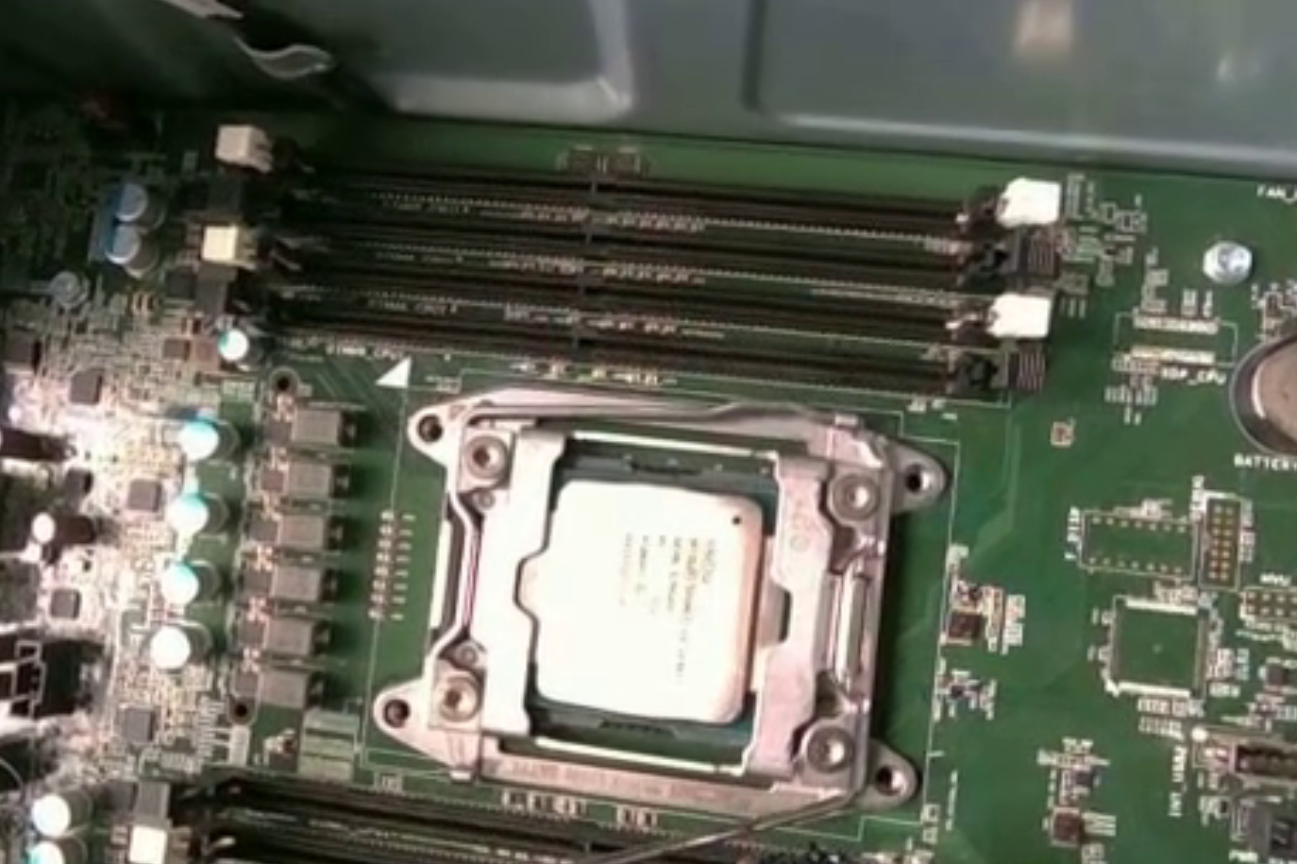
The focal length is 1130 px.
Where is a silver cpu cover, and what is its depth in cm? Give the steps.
Location: (638, 599)
Opposite edges: (437, 580), (877, 622)
Apparent size = √((877 - 437)² + (622 - 580)²) = 442 px
Actual size ≈ 8.2 cm
Distance = focal length × actual size / apparent size = 1130 × 8.2 / 442 = 21.0 cm
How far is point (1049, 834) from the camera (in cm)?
20.1
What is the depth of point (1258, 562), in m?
0.201
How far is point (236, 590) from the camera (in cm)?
22.4
